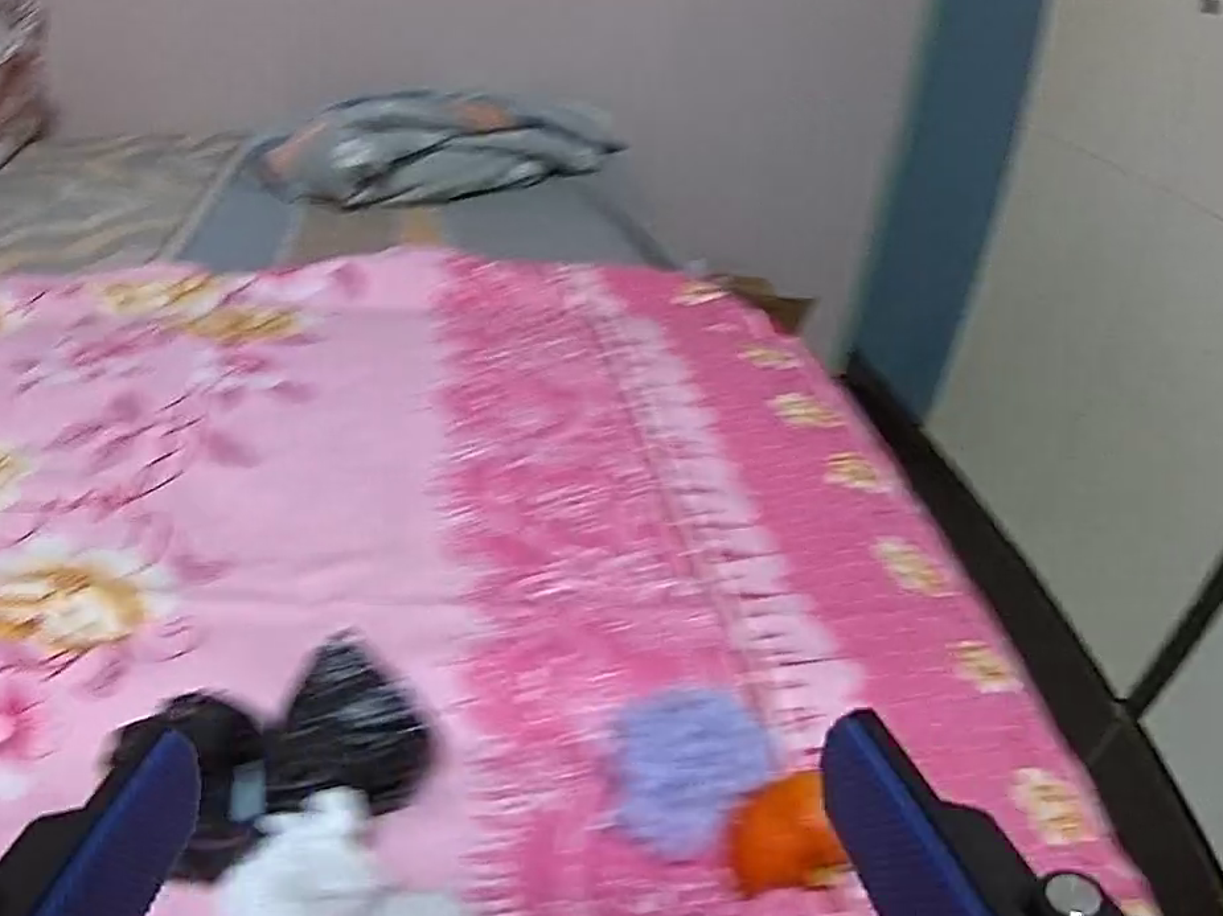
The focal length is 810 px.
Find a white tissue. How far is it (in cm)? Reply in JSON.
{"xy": [331, 895], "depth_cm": 21.7}
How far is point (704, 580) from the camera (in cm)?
39.6
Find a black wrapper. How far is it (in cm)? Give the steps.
Position in the image: (351, 730)
Edges: (274, 723), (434, 727)
Size in the image = √((434 - 274)² + (727 - 723)²) = 160 px
Real size ≈ 5.9 cm
Depth = focal length × real size / size in the image = 810 × 5.9 / 160 = 29.9 cm
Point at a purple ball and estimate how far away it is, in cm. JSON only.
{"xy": [688, 769], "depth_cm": 25.6}
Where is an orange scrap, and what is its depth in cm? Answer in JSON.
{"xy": [780, 842], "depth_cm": 24.8}
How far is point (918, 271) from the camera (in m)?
1.471
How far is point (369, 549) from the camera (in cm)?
39.0
